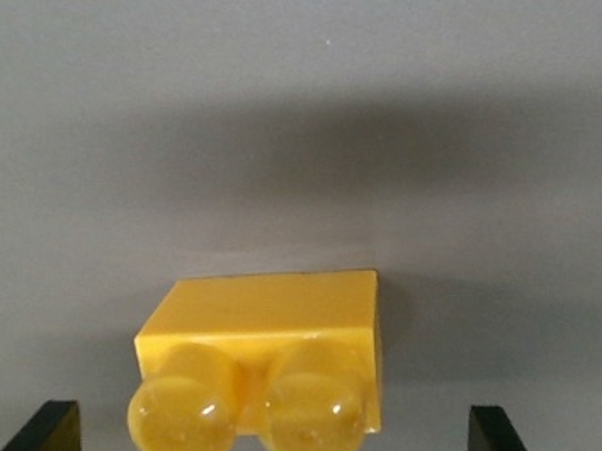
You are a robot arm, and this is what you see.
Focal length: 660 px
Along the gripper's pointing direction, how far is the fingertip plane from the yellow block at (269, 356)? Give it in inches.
about 0.3 in

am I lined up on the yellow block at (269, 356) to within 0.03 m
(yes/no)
yes

